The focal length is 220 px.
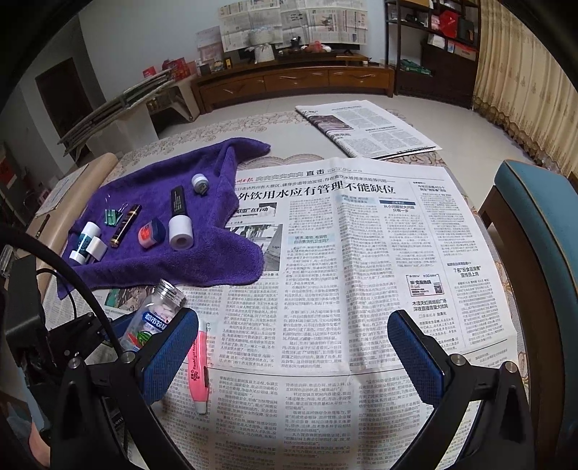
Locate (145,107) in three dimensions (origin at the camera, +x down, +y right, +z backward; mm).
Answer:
(-1034, -1091, -1130)

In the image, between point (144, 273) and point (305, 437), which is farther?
point (144, 273)

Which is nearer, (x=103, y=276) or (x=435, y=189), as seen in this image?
(x=103, y=276)

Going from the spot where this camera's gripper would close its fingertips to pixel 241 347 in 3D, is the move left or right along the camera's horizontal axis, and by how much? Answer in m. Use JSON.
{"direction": "left", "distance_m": 0.045}

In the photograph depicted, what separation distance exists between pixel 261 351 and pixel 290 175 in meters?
0.224

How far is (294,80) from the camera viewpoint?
1533mm

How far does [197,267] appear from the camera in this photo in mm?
198

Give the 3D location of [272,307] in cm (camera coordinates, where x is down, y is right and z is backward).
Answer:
(5.4, -1.9, -19.3)

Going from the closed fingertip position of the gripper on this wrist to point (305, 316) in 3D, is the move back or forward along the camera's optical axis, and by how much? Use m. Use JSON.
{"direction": "forward", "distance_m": 0.056}

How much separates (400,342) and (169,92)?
2.327m

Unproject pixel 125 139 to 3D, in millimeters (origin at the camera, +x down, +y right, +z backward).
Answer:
(-736, -1144, -1066)

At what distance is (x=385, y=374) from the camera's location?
5.63 inches

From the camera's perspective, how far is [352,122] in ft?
1.258

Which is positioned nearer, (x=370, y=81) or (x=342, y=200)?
(x=342, y=200)

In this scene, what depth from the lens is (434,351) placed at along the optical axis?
0.068 meters

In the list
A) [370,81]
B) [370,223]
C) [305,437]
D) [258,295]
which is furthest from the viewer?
[370,81]

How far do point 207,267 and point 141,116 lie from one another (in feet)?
5.499

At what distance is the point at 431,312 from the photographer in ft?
0.546

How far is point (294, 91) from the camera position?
5.361ft

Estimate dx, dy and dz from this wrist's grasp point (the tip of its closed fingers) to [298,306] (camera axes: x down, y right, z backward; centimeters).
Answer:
(1.5, 0.4, -6.2)

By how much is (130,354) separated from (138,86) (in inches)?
63.55

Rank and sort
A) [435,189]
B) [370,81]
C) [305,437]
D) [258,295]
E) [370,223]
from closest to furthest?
[305,437] < [258,295] < [370,223] < [435,189] < [370,81]

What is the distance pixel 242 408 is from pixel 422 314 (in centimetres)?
17.3

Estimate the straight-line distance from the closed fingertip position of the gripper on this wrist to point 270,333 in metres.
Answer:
0.066

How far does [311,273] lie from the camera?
0.209 m

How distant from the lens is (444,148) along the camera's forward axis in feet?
3.479

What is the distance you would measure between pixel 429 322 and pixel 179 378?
0.231 metres
